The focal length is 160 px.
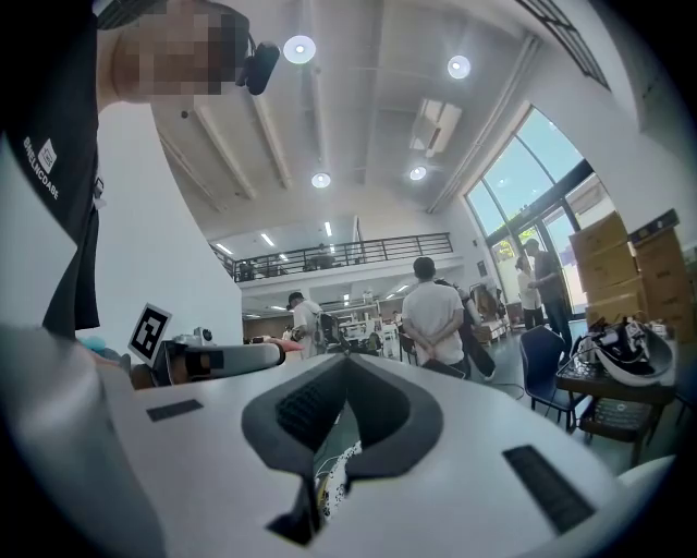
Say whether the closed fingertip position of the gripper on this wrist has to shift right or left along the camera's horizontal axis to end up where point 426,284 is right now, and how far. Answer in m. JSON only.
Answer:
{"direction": "right", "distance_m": 0.632}

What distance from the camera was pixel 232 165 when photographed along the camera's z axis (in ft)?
12.066

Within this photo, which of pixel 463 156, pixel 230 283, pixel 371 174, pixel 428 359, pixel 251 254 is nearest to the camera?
pixel 428 359

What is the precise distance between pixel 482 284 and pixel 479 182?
9.816ft

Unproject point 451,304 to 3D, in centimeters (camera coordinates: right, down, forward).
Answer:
(74.7, 22.0, 108.1)

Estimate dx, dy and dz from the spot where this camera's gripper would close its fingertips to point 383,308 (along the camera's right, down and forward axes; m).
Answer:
(1.519, 1.460, 6.934)

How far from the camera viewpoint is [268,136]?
3356 millimetres

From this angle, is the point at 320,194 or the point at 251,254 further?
the point at 251,254

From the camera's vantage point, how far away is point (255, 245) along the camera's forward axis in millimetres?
6814

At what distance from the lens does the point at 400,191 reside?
566.0 centimetres

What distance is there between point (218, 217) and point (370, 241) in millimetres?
5943

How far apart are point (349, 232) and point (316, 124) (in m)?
4.247

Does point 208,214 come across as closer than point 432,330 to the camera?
No

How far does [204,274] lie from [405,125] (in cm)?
554.2

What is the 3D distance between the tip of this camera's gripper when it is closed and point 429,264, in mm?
1382

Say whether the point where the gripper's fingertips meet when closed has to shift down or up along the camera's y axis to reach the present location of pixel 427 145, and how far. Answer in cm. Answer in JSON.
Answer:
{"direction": "up", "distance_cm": 310.2}

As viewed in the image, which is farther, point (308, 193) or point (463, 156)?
point (308, 193)

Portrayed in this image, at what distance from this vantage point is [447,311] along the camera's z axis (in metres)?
1.085

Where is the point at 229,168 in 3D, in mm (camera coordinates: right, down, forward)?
(-3750, -3314, 3901)

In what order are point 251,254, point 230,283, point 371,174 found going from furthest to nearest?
point 251,254 > point 371,174 > point 230,283

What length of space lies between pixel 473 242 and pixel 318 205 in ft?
17.227

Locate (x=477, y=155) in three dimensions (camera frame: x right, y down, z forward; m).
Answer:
(3.427, -3.195, 3.132)

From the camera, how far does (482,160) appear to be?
3.048 m

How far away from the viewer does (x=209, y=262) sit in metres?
2.013

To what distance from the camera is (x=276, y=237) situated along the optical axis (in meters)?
6.572

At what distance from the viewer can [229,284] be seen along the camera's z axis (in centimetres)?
249.7

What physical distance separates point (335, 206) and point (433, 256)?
375.2 centimetres
